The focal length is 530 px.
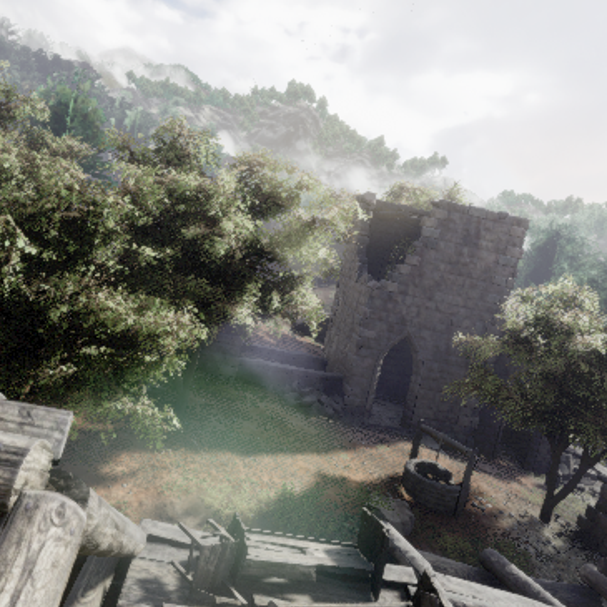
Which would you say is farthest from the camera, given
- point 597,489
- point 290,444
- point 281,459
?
point 597,489

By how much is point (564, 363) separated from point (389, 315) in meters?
8.32

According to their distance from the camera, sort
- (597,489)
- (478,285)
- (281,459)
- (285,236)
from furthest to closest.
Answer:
(597,489)
(478,285)
(281,459)
(285,236)

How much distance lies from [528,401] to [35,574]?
16.0 m

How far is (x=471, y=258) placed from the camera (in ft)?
73.3

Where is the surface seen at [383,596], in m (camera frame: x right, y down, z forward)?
(1.16, 4.29, 7.94)

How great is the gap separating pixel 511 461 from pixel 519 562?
12905 millimetres

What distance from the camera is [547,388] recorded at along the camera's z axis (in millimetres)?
15701

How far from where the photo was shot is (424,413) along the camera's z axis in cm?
2304

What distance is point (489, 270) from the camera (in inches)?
887

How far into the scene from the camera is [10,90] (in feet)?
49.0

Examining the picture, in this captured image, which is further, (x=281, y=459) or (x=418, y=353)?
(x=418, y=353)

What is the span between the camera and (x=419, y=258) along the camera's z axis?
21970mm

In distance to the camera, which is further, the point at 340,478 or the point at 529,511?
the point at 529,511

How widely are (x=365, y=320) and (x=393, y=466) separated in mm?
6371

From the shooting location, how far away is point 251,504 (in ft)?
42.4

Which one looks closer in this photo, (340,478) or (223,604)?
(223,604)

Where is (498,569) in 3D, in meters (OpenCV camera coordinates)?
(3.71, 5.10, 10.43)

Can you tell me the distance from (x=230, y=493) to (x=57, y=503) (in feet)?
36.4

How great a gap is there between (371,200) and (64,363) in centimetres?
1835

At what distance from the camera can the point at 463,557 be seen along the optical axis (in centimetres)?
1391

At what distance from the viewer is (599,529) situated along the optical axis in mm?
16453

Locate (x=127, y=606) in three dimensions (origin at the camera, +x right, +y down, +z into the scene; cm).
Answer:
(-213, 364, 640)
